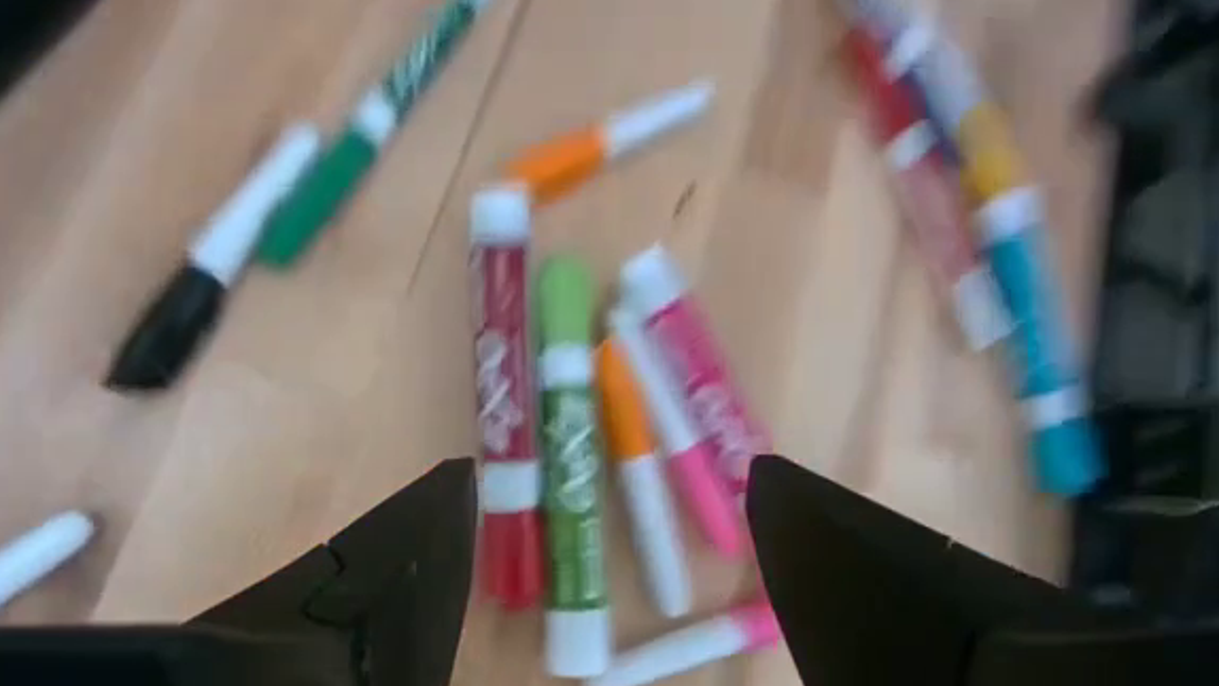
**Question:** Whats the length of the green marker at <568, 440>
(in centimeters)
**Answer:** 12.5 cm.

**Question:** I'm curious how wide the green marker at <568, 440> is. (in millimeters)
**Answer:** 17 mm.

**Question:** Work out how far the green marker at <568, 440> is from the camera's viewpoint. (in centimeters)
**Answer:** 20.1 cm.

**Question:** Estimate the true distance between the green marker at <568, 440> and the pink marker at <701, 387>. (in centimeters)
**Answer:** 4.8 cm.

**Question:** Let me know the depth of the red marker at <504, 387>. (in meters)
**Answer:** 0.200 m.

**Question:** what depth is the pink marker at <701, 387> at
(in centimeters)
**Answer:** 21.8 cm.

